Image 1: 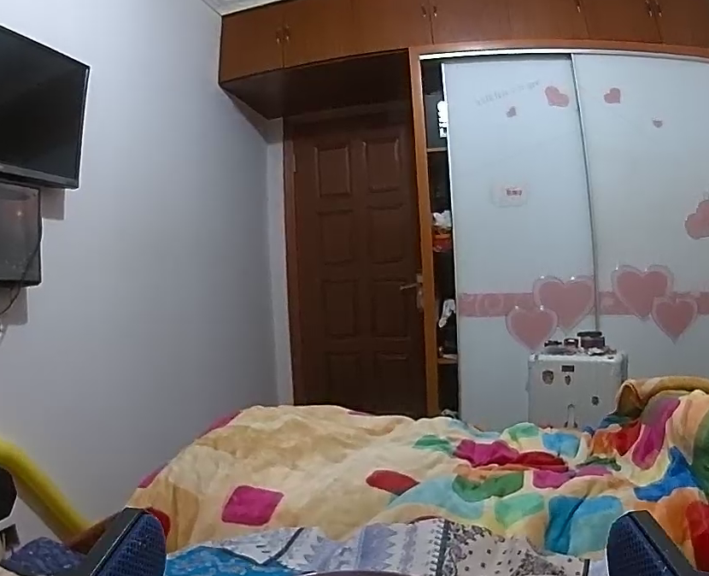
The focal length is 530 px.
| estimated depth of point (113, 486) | 164cm |
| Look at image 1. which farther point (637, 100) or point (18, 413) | point (637, 100) |
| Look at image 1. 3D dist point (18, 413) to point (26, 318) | 28cm |
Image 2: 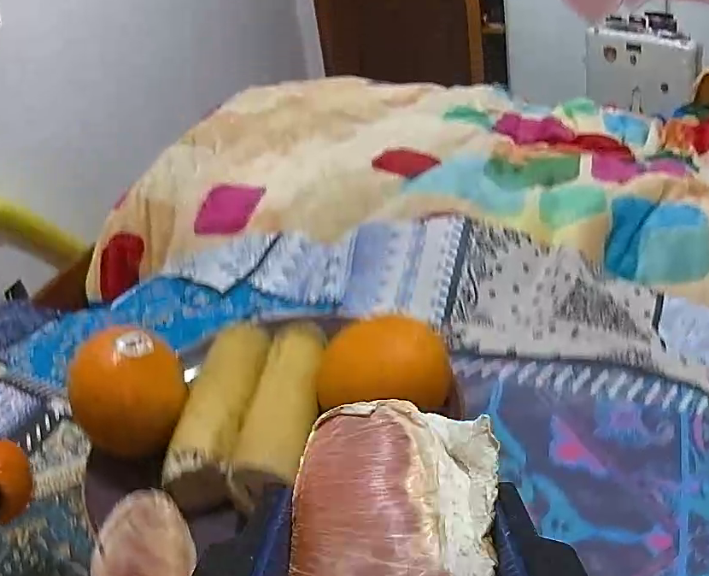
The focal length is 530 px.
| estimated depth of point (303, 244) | 56cm |
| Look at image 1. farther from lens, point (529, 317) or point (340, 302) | point (340, 302) |
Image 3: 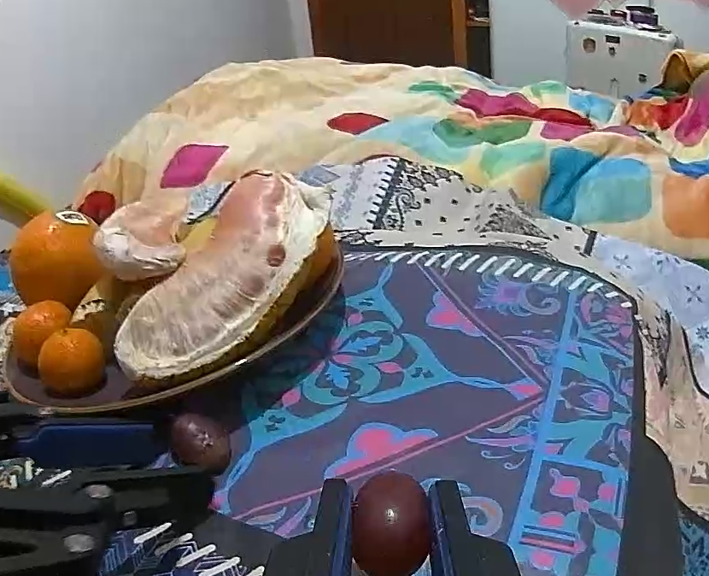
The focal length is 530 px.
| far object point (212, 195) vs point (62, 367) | point (212, 195) |
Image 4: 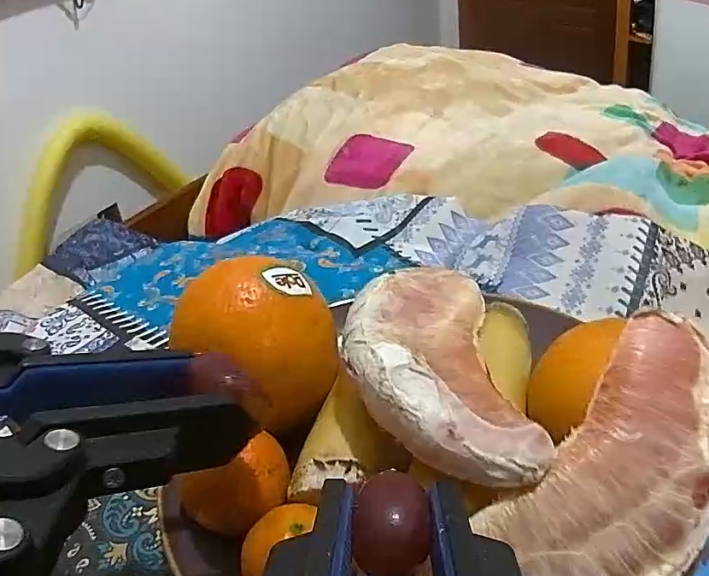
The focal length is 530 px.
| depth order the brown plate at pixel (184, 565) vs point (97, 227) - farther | point (97, 227) |
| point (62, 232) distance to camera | 119cm |
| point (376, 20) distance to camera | 210cm |
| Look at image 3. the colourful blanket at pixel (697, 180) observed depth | 47cm |
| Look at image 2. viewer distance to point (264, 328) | 33cm |
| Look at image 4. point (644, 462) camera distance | 11cm |
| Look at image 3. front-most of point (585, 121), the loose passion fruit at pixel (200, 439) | the loose passion fruit at pixel (200, 439) |
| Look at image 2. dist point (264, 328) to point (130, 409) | 12cm |
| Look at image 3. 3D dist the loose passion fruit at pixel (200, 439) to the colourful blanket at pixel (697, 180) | 54cm |
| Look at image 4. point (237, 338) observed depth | 16cm |
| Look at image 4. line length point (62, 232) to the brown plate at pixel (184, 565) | 128cm |
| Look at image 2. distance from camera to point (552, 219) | 52cm |
